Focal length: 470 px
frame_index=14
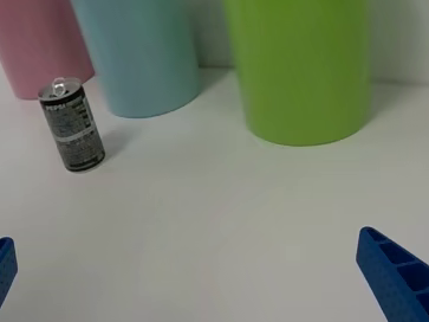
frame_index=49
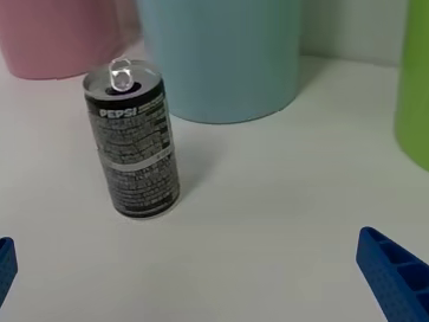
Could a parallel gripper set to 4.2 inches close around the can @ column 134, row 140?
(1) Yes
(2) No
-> (1)
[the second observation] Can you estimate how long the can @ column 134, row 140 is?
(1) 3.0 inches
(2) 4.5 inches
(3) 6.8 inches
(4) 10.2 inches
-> (2)
